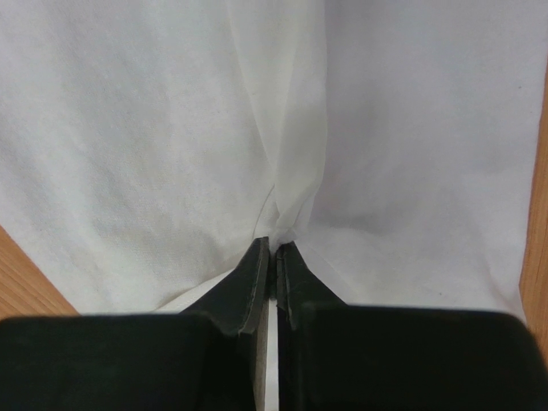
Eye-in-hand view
distance from camera to the surface at x=434, y=98? Report lengths in m.
=> Around 0.146 m.
Which has the larger depth value, the surface at x=524, y=211 or the surface at x=16, y=180?
=> The surface at x=524, y=211.
Please tell me the depth of the surface at x=455, y=96 as seen from the camera. Report lengths in m.
=> Around 0.147 m.
please estimate depth for the surface at x=463, y=113
Report lengths in m.
=> Around 0.151 m.
Tell me how far into the scene the surface at x=99, y=93 sits, measured from the camera. Report lengths in m.
=> Around 0.133 m.
